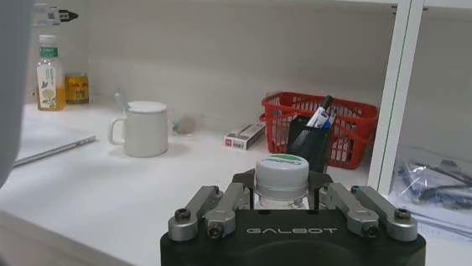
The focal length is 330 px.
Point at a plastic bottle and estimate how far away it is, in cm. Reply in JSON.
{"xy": [51, 80], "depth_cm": 87.4}
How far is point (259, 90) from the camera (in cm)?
89.7
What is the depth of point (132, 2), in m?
1.00
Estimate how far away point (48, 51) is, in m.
0.87
